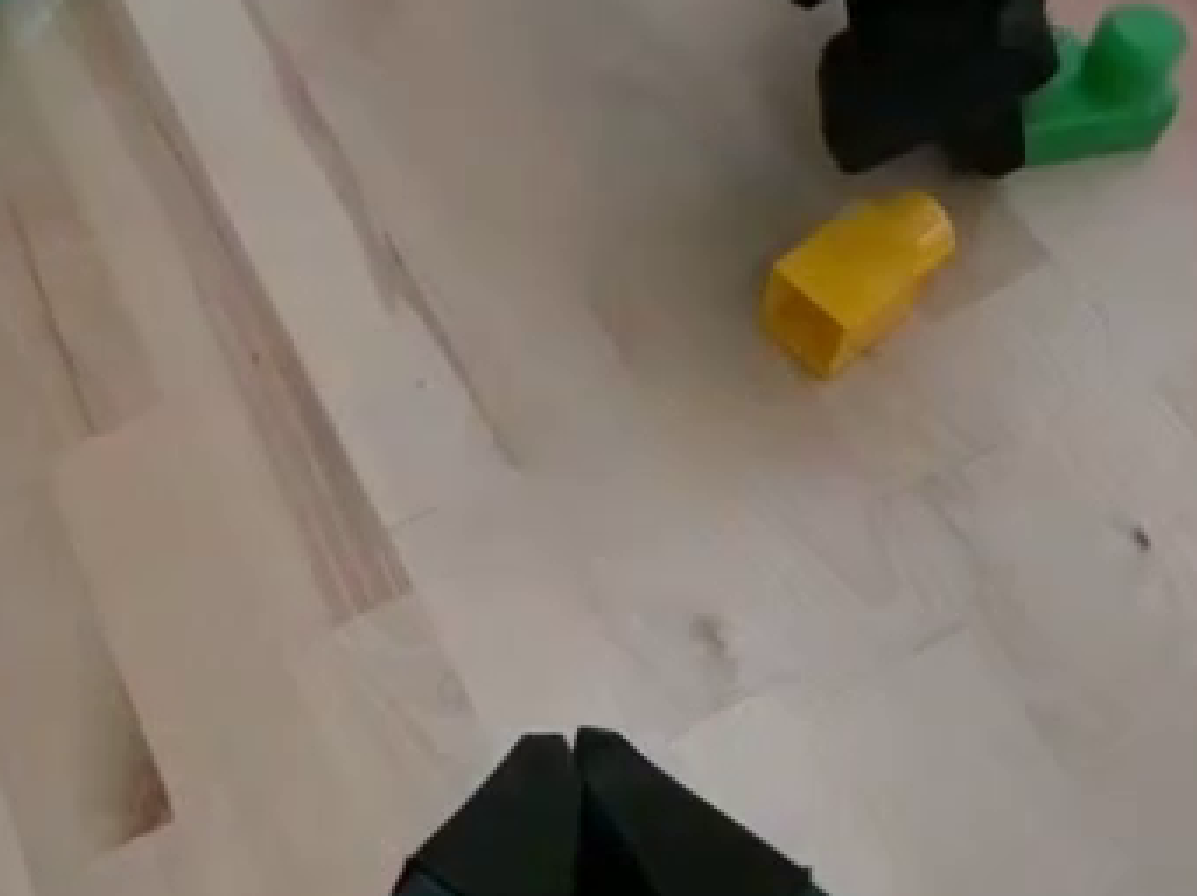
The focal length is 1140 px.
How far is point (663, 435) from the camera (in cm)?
36.1
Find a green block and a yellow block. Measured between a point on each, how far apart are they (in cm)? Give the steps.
Green block: pixel (1100, 113), depth: about 36.3 cm
Yellow block: pixel (852, 278), depth: about 33.9 cm
Offset in the image plane: about 10.7 cm
Depth offset = 36.3 - 33.9 = 2.4 cm
Total distance = sqrt(offset in the image plane^2 + depth offset^2) = sqrt(10.7^2 + 2.4^2) = 11.0 cm
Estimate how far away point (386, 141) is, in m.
0.41
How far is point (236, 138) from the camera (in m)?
0.42
